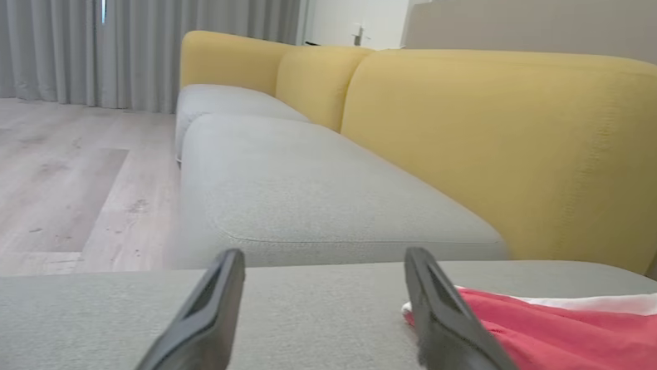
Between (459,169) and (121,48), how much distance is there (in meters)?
3.10

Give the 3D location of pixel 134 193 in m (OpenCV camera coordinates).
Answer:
(-0.749, 0.033, 1.566)

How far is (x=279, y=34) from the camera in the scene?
356.6cm

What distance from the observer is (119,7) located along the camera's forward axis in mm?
3125

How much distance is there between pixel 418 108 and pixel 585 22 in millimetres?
461

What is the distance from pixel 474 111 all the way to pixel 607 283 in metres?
0.52

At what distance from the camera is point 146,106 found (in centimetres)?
336.6

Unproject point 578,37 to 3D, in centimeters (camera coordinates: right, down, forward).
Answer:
(64.5, -37.9, 108.7)

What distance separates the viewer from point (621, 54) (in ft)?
3.19

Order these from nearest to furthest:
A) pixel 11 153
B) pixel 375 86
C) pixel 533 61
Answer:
pixel 533 61 → pixel 375 86 → pixel 11 153

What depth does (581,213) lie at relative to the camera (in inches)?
28.35

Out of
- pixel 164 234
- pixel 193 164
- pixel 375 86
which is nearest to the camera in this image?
pixel 193 164

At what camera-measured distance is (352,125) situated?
161.0 centimetres

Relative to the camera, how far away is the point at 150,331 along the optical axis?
27.9 cm

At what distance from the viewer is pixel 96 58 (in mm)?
3167

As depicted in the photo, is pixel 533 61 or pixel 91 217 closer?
pixel 533 61

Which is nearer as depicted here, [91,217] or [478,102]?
[478,102]

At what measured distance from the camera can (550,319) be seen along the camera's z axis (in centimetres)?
28.3

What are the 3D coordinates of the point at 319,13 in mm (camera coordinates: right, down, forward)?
(-65, -1219, 3048)

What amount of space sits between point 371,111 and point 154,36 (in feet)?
8.21

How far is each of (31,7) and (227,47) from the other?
1.57 meters

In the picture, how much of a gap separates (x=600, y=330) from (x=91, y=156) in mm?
2144

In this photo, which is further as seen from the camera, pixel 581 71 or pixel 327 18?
pixel 327 18
